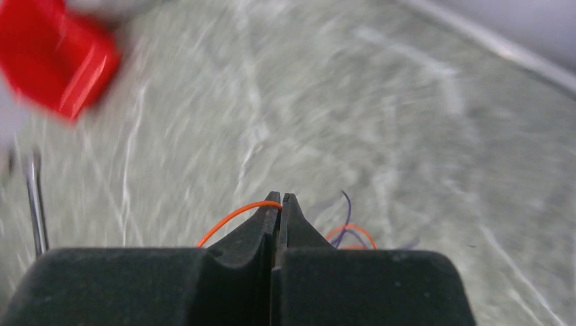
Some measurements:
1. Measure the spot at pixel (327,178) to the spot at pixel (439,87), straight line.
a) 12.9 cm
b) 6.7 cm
a
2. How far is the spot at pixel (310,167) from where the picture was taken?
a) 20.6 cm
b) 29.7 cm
b
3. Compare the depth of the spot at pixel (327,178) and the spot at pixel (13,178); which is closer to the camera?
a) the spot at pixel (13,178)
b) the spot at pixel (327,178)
b
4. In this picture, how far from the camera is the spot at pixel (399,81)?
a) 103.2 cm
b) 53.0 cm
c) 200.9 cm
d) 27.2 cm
d
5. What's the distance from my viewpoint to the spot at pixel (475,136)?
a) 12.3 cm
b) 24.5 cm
b
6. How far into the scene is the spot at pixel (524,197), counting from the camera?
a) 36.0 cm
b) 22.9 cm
b
